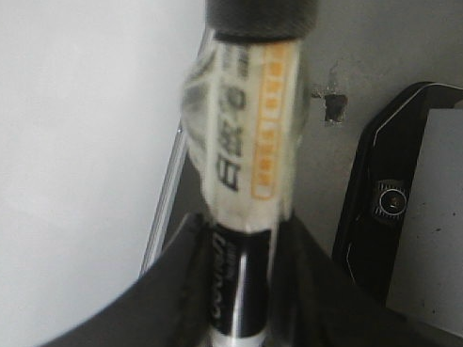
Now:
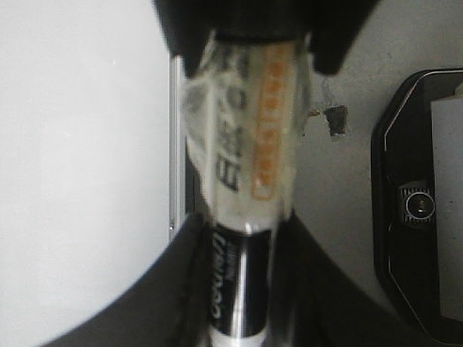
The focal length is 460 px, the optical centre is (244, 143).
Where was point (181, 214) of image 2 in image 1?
hidden
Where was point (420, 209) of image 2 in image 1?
[392, 204]
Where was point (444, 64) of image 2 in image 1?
[449, 81]
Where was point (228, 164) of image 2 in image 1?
moved
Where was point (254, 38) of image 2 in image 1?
moved
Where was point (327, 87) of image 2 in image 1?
[334, 74]
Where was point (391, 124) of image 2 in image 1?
[386, 122]
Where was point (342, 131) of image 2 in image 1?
[336, 119]
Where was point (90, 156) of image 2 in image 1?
[131, 31]
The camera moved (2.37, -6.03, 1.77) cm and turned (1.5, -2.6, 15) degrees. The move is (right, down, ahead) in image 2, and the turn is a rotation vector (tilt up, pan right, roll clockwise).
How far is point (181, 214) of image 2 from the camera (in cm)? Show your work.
Same point in image 1: hidden, so can't triangulate
Depth ≈ 37.2 cm
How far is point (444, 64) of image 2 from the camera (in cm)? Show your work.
Same point in image 1: (449, 81)
Lens distortion: small
Without the rotation = (449, 81) rotated by (-1.5, 2.6, -15) degrees = (451, 38)
Disparity in y = 38 - 64 = -26 px
Pixels from centre = 38 - 143 = -105 px
Depth = (focal length · move down - pixels from centre · move ahead) / disparity = (460 · (-6.03) - (-105) · 1.77) / (-26) = (-2773.8 - (-185.85)) / (-26) = -2587.95 / (-26) = 99.5 cm
